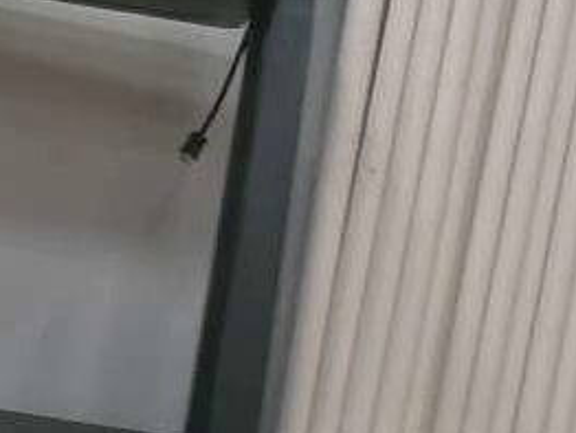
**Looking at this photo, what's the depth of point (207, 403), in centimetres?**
roughly 89.6 cm

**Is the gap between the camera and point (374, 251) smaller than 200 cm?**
yep

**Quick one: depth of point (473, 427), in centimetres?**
roughly 95.2 cm

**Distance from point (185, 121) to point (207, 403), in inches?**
roughly 13.3 in

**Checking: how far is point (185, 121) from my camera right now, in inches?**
roughly 40.7 in

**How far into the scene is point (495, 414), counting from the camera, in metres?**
roughly 0.957 m

